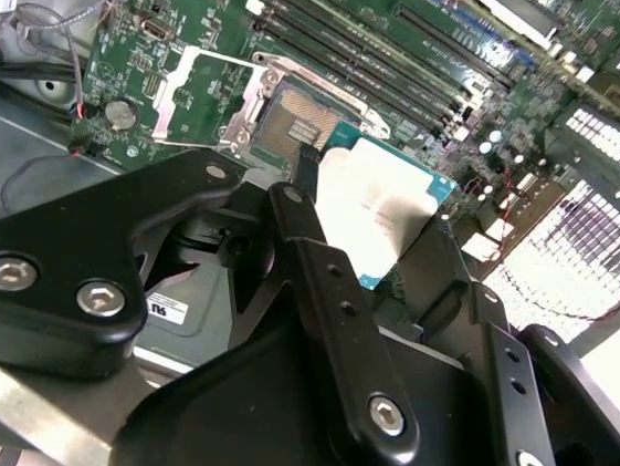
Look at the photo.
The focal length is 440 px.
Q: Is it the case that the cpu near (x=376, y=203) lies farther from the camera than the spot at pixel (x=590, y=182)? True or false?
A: false
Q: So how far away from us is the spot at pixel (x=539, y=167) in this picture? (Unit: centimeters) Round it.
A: 30 cm
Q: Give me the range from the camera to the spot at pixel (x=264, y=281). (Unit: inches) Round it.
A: 4 in
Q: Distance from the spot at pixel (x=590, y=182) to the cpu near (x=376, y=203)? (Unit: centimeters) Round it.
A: 19 cm
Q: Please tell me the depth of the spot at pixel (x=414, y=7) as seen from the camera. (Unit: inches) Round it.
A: 10 in
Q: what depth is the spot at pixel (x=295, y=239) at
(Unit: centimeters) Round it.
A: 10 cm
